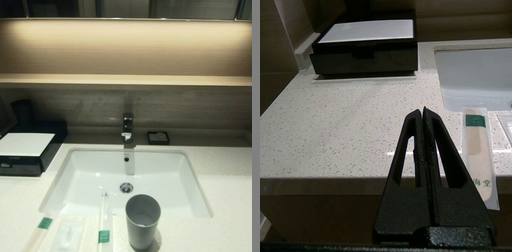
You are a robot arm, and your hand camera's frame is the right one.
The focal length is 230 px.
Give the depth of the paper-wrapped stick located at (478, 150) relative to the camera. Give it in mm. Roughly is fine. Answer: 294 millimetres
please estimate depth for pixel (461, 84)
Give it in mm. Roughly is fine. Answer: 647 millimetres
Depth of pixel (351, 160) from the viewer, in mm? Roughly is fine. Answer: 315 millimetres
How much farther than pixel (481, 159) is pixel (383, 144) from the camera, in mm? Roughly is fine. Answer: 53 millimetres
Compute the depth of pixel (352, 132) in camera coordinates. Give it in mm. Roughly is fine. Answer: 364 millimetres
